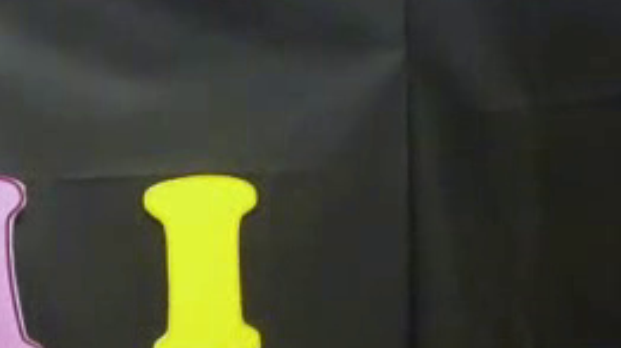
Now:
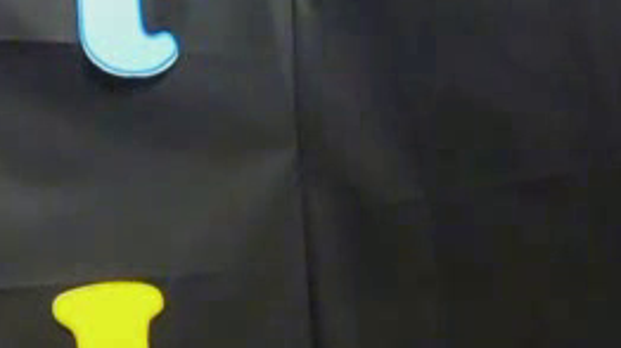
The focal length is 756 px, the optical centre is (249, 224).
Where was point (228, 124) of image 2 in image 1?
[335, 23]
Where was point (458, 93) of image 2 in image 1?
[567, 3]
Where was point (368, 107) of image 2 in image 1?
[478, 14]
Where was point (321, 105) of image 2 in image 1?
[431, 11]
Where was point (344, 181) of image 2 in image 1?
[451, 89]
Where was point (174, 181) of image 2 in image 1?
[276, 81]
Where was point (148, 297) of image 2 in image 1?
[241, 192]
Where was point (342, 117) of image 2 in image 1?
[452, 23]
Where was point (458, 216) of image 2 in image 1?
[560, 131]
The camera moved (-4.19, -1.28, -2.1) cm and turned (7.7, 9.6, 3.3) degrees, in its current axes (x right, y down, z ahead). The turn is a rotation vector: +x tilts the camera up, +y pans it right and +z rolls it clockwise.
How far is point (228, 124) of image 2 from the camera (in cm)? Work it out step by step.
Same point in image 1: (335, 23)
Lens distortion: too large to triangulate
Estimated depth ≈ 117.6 cm
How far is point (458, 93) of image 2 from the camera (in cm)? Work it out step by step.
Same point in image 1: (567, 3)
Lens distortion: too large to triangulate
Estimated depth ≈ 89.8 cm
